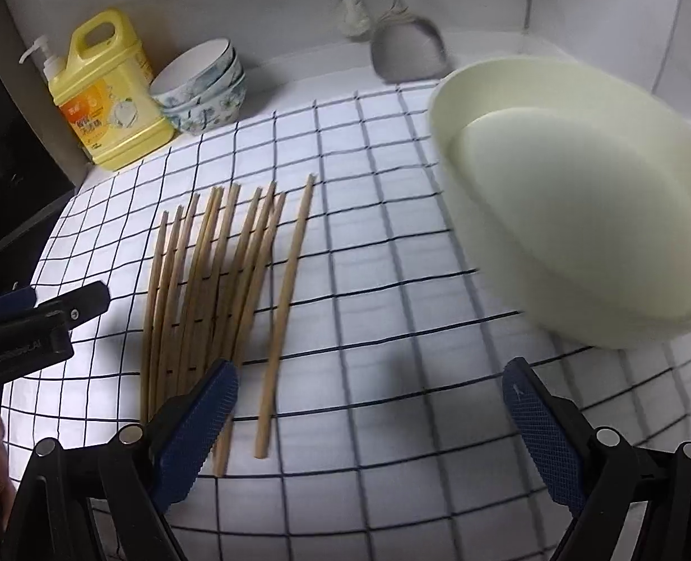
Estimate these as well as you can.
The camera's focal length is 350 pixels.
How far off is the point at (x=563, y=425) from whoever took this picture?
Approximately 67 mm

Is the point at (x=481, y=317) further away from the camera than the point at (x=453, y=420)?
Yes

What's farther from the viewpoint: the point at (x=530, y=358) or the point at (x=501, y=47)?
The point at (x=501, y=47)

